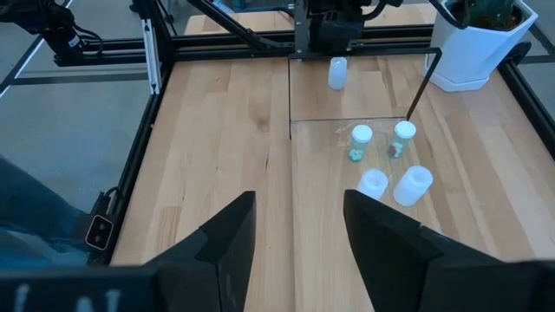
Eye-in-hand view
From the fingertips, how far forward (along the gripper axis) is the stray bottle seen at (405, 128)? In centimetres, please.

28.3 cm

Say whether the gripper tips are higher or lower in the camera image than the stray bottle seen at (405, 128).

lower

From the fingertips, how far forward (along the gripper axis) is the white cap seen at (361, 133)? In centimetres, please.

28.1 cm

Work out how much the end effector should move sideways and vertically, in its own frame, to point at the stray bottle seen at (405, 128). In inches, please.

right: 6.6 in; down: 1.9 in

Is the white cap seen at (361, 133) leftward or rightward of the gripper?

right

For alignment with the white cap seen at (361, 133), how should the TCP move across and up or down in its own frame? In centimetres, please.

right: 10.5 cm; down: 5.5 cm

